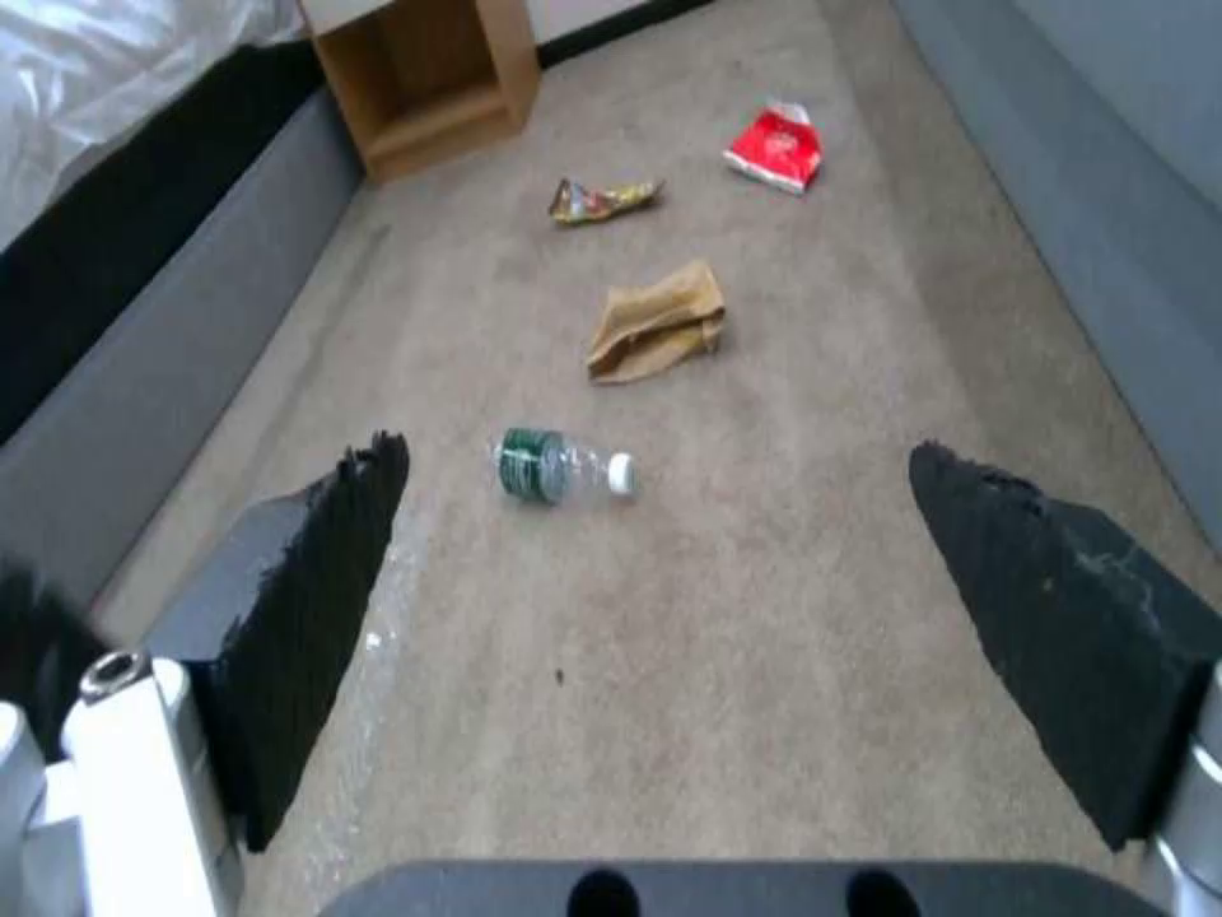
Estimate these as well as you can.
Estimate depth: the snack wrapper.
(A) 23 cm
(B) 39 cm
(C) 64 cm
(D) 108 cm
D
Measure how far the snack wrapper and the red packet are from each other.
(A) 131 cm
(B) 80 cm
(C) 49 cm
(D) 30 cm
D
The bottle: how long?
(A) 26 cm
(B) 44 cm
(C) 16 cm
C
Tell me the distance between the camera and the brown paper.
(A) 156 cm
(B) 75 cm
(C) 323 cm
B
